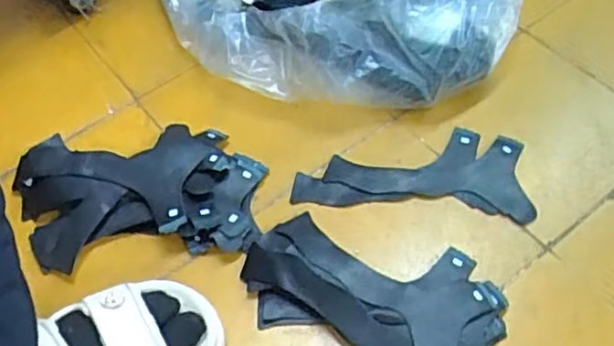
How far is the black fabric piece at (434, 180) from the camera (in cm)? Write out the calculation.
Edge pixels: (292, 187), (536, 210)
Actual size: about 24.2 cm
Apparent size = sqrt((536 - 292)^2 + (210 - 187)^2) = 245 px
Focal length: about 630 px
Depth = focal length * actual size / apparent size = 630 * 24.2 / 245 = 62.2 cm
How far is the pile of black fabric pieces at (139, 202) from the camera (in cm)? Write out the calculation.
Edge pixels: (21, 202), (268, 170)
Actual size: about 23.9 cm
Apparent size = sqrt((268 - 21)^2 + (202 - 170)^2) = 249 px
Depth = focal length * actual size / apparent size = 630 * 23.9 / 249 = 60.5 cm
